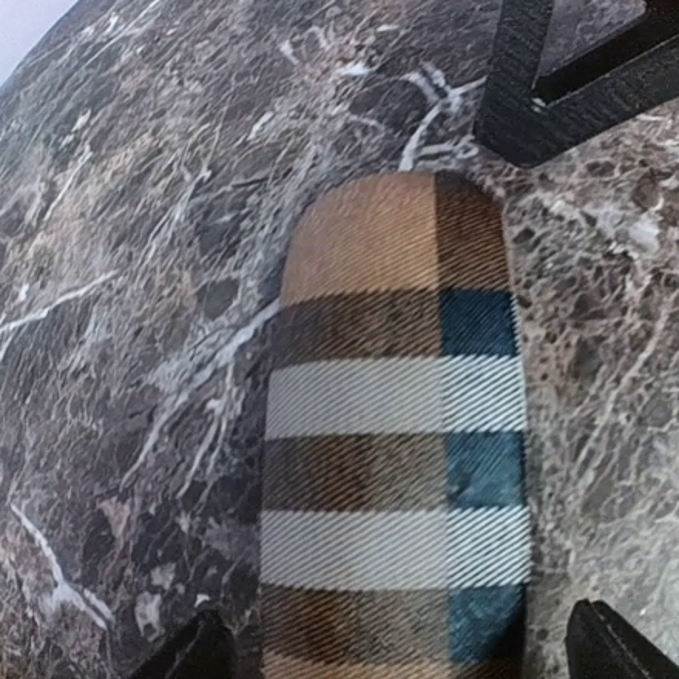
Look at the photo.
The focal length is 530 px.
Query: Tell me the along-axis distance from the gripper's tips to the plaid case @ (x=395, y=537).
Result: 0.023 meters
